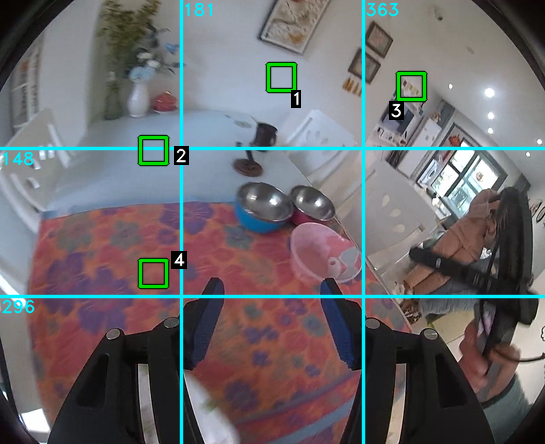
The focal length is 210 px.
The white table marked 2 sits 534 mm from the camera.
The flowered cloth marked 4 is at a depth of 299 mm.
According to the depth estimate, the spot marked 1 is 902 mm from the camera.
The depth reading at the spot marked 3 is 2753 mm.
